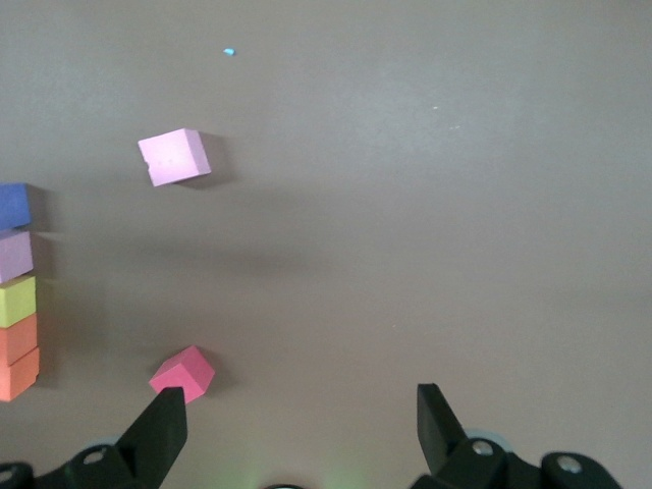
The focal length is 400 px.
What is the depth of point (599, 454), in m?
0.67
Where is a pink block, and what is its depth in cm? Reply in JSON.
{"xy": [173, 155], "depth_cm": 49.9}
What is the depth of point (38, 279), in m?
0.60
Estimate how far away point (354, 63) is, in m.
0.53
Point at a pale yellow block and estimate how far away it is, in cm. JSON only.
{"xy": [18, 290], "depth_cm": 57.1}
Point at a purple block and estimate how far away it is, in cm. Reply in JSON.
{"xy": [16, 264], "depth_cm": 56.2}
